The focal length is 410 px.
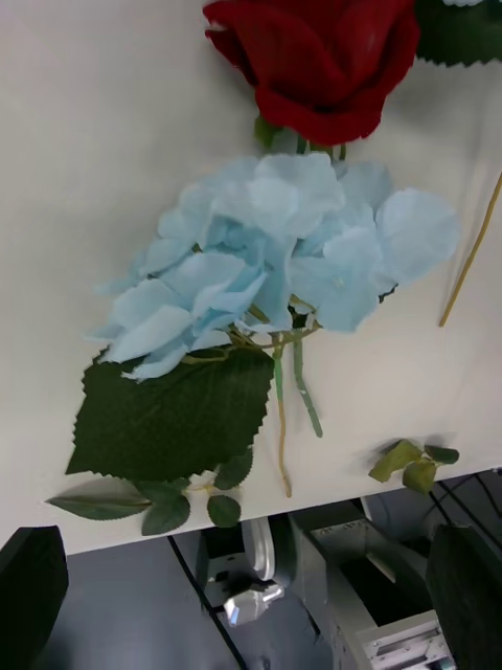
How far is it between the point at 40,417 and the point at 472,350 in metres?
0.342

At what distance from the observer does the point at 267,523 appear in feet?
1.995

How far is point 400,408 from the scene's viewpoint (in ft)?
1.205

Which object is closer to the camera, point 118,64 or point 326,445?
point 118,64

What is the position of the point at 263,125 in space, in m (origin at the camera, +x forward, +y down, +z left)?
(0.206, -0.106, -0.007)

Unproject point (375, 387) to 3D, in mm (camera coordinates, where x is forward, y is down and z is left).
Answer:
(342, 44, -106)

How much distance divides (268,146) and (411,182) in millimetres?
96

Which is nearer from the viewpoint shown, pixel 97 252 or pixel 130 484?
pixel 97 252

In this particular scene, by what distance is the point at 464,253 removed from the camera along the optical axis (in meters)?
0.291

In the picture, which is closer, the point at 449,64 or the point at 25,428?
the point at 449,64

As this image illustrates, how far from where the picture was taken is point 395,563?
53.1 cm

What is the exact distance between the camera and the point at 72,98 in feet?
0.585

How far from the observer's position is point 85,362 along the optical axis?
0.823 ft

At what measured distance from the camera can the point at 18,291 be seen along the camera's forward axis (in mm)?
216

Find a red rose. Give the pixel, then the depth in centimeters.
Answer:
(314, 64), 14.6 centimeters

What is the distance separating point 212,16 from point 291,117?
1.99 inches

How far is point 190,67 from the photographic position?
18.4 cm

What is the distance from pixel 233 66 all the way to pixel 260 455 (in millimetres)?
278
